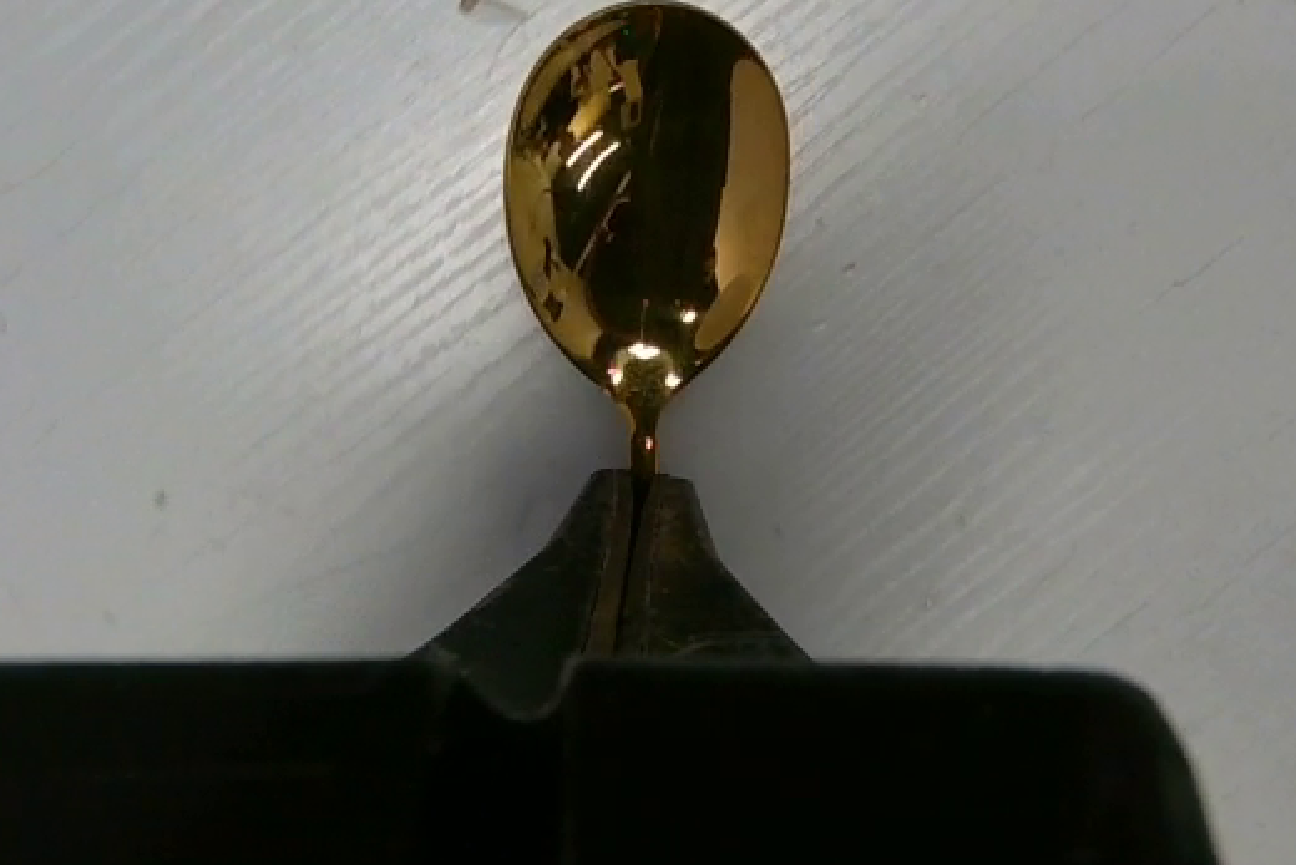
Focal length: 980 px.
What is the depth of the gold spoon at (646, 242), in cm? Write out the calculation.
Actual size ≈ 3.7 cm
Edges: (508, 235), (775, 249)
Apparent size = √((775 - 508)² + (249 - 235)²) = 267 px
Depth = focal length · actual size / apparent size = 980 · 3.7 / 267 = 13.6 cm
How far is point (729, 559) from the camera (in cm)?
15.4
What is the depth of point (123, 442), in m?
0.145
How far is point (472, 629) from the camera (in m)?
0.088
